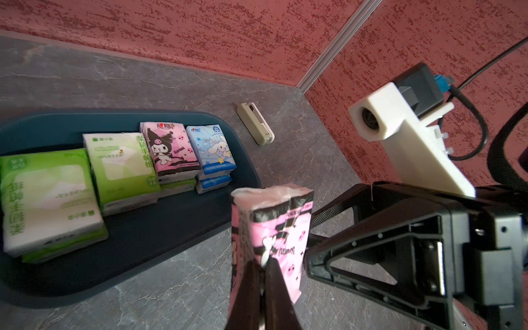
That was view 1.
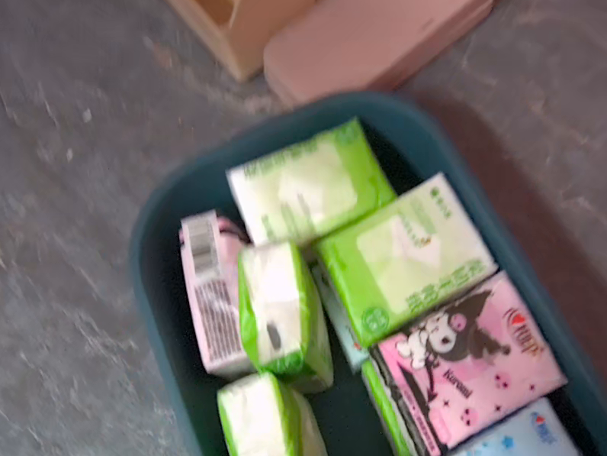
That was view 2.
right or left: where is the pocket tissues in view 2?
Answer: Right.
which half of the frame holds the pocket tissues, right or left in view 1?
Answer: Left.
